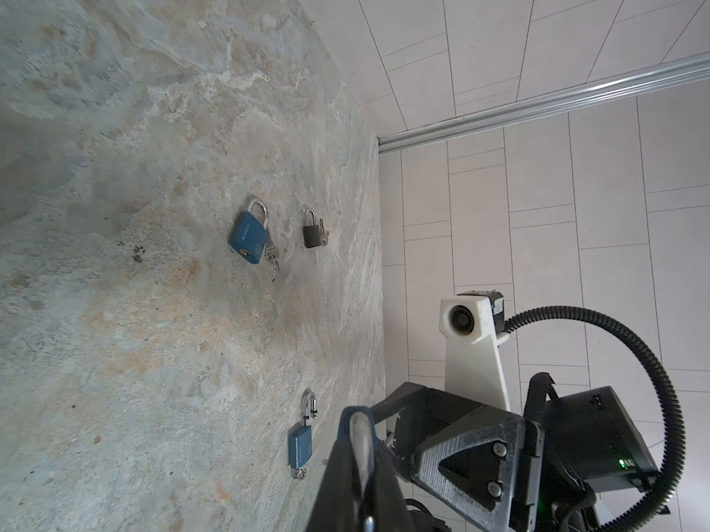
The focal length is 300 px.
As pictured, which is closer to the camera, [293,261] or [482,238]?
[293,261]

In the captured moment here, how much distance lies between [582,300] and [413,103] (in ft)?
1.84

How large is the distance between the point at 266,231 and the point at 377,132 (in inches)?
24.04

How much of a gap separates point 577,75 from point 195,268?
81.1 cm

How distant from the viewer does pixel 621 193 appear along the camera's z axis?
65.1cm

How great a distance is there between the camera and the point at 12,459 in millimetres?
138

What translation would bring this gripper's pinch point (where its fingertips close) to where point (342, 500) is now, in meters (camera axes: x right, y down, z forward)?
(0.000, -0.007, -0.027)

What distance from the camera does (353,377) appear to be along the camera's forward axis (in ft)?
1.75

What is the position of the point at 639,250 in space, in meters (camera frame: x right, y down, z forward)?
(0.584, -0.028, 0.627)

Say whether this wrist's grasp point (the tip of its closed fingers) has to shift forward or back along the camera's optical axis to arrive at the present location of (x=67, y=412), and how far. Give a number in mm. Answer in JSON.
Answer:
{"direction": "forward", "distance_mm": 69}

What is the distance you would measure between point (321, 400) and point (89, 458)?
11.34 inches

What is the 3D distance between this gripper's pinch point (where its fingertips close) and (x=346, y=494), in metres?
0.03

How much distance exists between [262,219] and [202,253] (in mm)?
91

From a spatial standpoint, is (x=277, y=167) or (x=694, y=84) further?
(x=694, y=84)

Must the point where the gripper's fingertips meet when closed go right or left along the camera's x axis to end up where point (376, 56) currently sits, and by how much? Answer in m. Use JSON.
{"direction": "right", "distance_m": 0.042}

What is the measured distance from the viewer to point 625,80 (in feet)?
2.15

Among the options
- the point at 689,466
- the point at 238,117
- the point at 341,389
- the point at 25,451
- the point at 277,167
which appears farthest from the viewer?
the point at 689,466

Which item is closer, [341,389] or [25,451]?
[25,451]

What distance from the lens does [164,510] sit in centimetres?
20.2

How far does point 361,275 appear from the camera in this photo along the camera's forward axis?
616 mm

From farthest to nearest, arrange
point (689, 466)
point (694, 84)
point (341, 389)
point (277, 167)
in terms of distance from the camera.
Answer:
point (694, 84)
point (689, 466)
point (341, 389)
point (277, 167)

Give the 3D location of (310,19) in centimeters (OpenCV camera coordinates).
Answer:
(-7.5, -37.8, 51.2)

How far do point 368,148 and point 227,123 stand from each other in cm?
47.0

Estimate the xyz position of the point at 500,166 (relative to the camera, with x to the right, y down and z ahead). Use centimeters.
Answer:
(35.4, -22.3, 74.7)

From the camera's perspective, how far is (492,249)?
0.73 metres

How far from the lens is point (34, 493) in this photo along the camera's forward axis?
143 mm

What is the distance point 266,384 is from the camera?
0.32 metres
